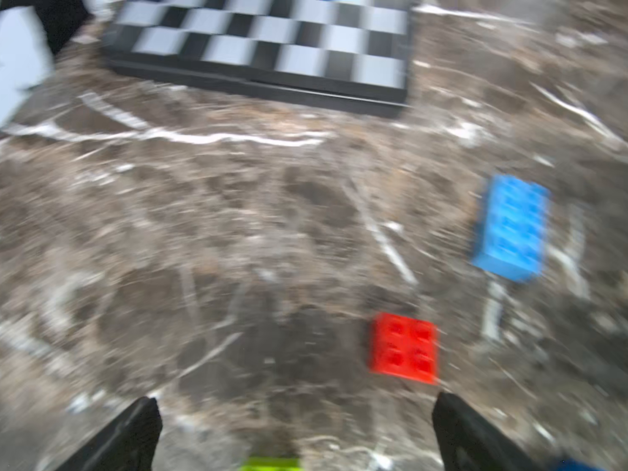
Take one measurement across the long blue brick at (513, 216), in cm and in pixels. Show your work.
Actual span: about 6.6 cm
Opposite edges: (503, 277), (520, 179)
Apparent span = sqrt((520 - 503)^2 + (277 - 179)^2) = 99 px
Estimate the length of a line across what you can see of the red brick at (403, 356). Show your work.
Actual span: about 3.3 cm
Opposite edges: (399, 377), (411, 318)
Apparent span = sqrt((411 - 399)^2 + (377 - 318)^2) = 60 px
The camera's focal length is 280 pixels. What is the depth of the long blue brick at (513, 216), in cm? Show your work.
Distance from the camera = focal length * actual span / apparent span = 280 * 6.6 / 99 = 18.7 cm
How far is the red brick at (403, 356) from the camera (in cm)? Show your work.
Distance from the camera = focal length * actual span / apparent span = 280 * 3.3 / 60 = 15.4 cm
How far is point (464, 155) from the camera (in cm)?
23.8
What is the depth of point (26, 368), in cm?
17.8
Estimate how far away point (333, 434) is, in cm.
16.4
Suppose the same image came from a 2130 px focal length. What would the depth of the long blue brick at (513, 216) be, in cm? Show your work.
Distance from the camera = focal length * actual span / apparent span = 2130 * 6.6 / 99 = 142.0 cm
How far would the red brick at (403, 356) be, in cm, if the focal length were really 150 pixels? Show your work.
Distance from the camera = focal length * actual span / apparent span = 150 * 3.3 / 60 = 8.2 cm
